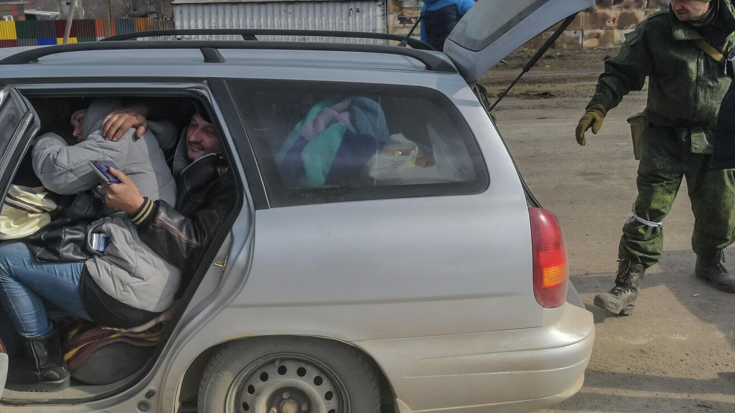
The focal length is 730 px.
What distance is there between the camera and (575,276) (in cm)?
473

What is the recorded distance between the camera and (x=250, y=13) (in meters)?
23.3

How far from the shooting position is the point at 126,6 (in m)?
62.0

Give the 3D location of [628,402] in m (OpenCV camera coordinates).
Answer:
(1.16, 0.87, 3.32)

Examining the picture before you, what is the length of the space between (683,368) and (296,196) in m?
2.23

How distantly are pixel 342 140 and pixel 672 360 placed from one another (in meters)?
2.17

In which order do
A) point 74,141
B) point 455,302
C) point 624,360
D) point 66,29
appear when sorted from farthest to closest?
point 66,29 → point 624,360 → point 74,141 → point 455,302

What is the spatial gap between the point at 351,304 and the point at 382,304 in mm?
104

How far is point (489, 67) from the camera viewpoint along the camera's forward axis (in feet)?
9.00

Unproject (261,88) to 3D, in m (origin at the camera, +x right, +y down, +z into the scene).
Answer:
(-0.38, -0.43, 2.60)

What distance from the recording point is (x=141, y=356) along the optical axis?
9.34ft

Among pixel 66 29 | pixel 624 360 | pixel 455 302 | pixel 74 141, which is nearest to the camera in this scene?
pixel 455 302

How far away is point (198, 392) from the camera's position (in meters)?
2.70

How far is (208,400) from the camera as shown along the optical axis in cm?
264

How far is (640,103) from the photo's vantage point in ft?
39.4

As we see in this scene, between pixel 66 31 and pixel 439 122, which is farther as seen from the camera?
pixel 66 31

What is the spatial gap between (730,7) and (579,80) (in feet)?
40.2

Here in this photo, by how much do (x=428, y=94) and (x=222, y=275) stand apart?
3.16ft

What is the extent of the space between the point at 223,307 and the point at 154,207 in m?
0.48

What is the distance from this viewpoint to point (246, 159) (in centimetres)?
255

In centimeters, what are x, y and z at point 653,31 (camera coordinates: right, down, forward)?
(156, -96, 398)

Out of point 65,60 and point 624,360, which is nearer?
point 65,60
